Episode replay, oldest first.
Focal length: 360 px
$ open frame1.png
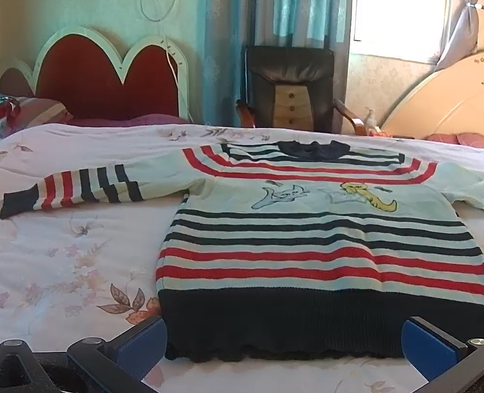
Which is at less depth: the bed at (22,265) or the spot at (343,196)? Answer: Between the spot at (343,196) and the bed at (22,265), the nearer to the camera turns out to be the bed at (22,265).
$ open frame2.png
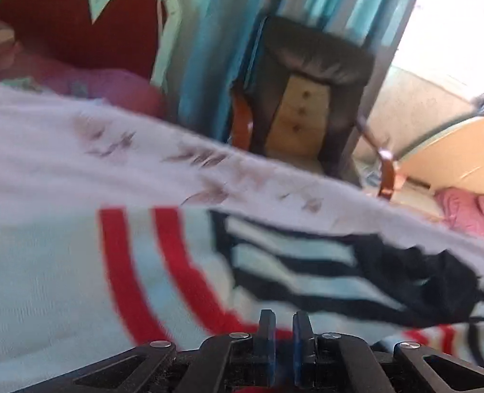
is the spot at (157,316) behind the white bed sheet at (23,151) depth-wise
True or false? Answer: False
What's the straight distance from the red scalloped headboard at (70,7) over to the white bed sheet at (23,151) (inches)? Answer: The direct distance between the red scalloped headboard at (70,7) and the white bed sheet at (23,151) works out to 55.6in.
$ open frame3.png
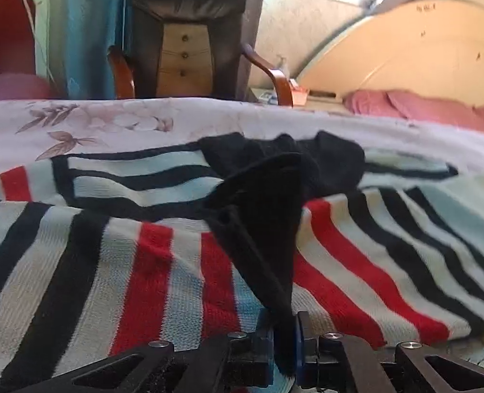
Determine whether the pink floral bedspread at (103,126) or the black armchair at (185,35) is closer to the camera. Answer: Between the pink floral bedspread at (103,126) and the black armchair at (185,35), the one closer to the camera is the pink floral bedspread.
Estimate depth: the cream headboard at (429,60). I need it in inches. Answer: Measured from the camera, the cream headboard at (429,60) is 63.5in away.
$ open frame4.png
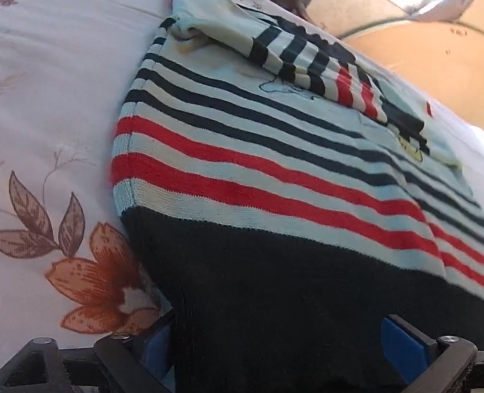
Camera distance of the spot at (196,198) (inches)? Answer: From where the picture was taken, the spot at (196,198) is about 8.2in away.
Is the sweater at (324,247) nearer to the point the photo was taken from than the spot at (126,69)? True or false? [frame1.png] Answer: True
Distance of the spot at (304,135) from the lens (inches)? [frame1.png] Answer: From the lens, the spot at (304,135) is about 32.5in away.
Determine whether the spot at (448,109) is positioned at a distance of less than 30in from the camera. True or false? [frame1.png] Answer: False
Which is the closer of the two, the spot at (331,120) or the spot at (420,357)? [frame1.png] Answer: Comparing how far the spot at (331,120) and the spot at (420,357) are from the camera, the nearer is the spot at (420,357).
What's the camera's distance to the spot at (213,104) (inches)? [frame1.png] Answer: Relative to the camera, the spot at (213,104) sits at a depth of 75.5in.
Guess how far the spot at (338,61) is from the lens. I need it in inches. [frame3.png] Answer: Measured from the camera, the spot at (338,61) is 62.4in away.
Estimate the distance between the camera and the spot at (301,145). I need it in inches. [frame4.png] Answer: The camera sees the spot at (301,145) at a depth of 11.9in.
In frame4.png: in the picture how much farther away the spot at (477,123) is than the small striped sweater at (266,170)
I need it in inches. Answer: The additional distance from the camera to the spot at (477,123), beyond the small striped sweater at (266,170), is 70.3in.
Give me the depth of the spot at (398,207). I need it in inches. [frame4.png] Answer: From the look of it, the spot at (398,207) is 11.5in from the camera.
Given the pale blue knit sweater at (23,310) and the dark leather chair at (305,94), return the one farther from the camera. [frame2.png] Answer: Out of the pale blue knit sweater at (23,310) and the dark leather chair at (305,94), the one further from the camera is the dark leather chair.
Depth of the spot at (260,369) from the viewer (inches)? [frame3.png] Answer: In camera coordinates, the spot at (260,369) has a depth of 3.6in.
